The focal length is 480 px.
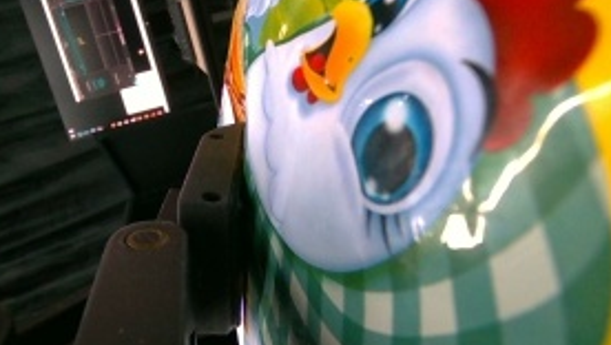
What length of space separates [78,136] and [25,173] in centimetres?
72.6

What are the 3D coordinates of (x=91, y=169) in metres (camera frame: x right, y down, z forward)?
(-1.042, -0.017, 2.296)

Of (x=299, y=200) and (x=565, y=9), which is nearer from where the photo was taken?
(x=565, y=9)

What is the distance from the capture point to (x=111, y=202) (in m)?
2.370

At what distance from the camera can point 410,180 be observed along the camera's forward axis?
62 millimetres

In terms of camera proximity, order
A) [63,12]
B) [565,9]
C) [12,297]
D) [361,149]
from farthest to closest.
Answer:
[12,297], [63,12], [361,149], [565,9]

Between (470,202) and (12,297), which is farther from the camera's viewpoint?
(12,297)

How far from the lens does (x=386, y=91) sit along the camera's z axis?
6.6 cm

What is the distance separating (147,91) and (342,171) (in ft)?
5.854

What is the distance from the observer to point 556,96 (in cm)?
4.8

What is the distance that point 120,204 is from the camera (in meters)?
2.382

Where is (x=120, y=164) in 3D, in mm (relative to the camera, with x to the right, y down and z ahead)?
(-757, -32, 1933)

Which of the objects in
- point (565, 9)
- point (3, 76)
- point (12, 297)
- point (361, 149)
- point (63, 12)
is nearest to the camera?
point (565, 9)

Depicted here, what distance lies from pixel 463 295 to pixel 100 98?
1.836 metres

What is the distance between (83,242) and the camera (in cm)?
239.7

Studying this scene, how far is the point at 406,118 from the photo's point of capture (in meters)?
0.063

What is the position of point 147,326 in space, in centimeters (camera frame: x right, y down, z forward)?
(-2.3, 2.2, 6.7)

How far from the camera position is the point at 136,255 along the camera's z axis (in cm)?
8.2

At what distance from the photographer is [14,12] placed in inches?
79.43

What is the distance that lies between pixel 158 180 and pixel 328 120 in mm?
2167

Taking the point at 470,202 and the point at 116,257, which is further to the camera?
the point at 116,257

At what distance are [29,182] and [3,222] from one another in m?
0.246

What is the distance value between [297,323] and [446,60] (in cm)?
5.1
